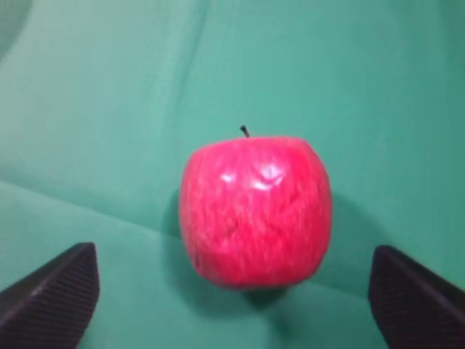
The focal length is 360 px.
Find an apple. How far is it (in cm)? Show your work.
Position in the image: (256, 193)
Endpoints: (255, 137), (255, 289)
Size in pixels = 289 - 137 = 152 px
Physical size ≈ 6.5 cm
Depth = focal length × physical size / size in pixels = 360 × 6.5 / 152 = 15.4 cm
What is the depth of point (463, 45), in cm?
23.6
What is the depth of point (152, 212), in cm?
21.7
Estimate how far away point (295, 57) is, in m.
0.234
